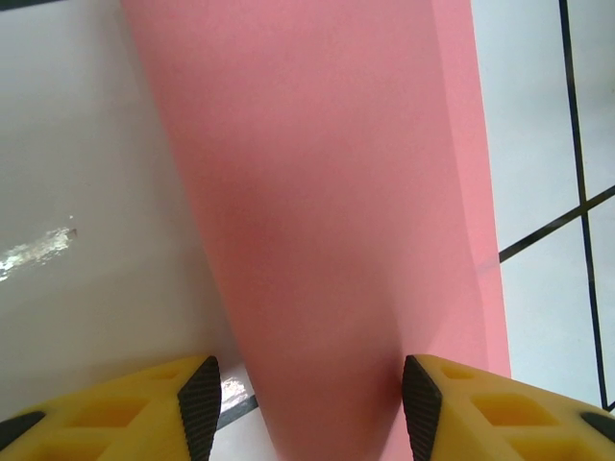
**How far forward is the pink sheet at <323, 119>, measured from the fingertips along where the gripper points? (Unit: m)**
0.024

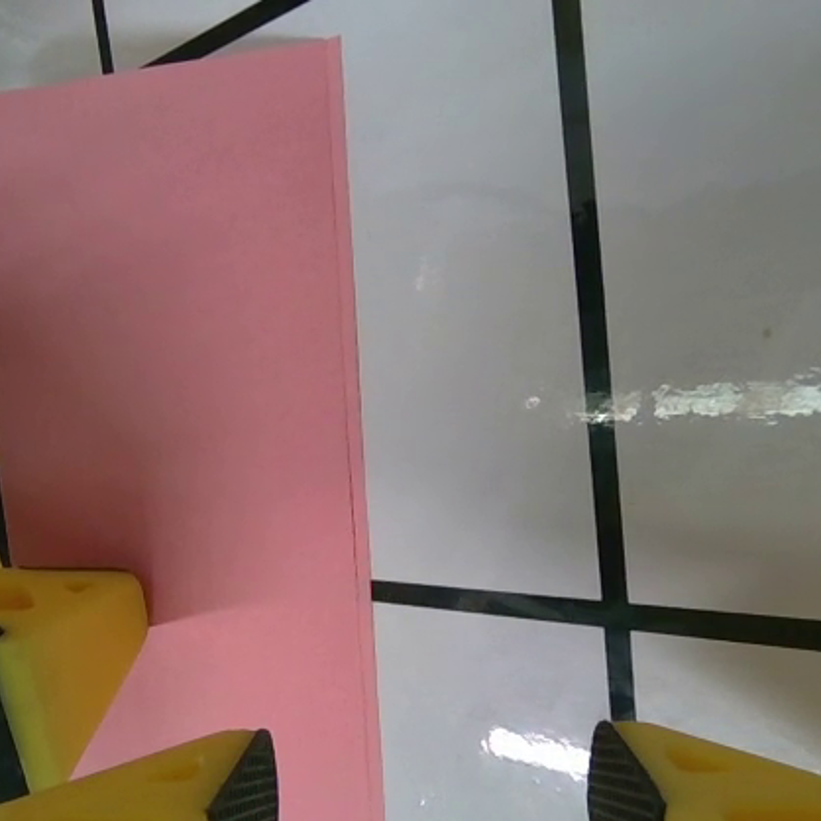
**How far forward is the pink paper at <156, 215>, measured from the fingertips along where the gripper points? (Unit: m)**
0.089

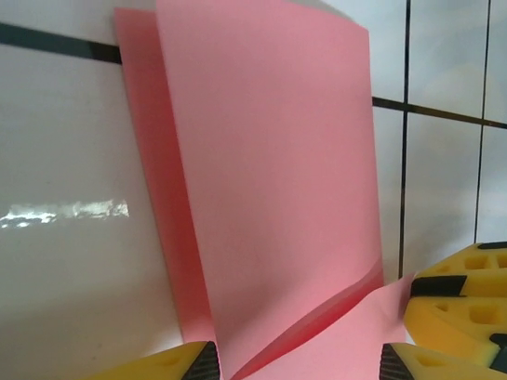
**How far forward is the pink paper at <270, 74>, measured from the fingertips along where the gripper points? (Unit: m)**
0.055

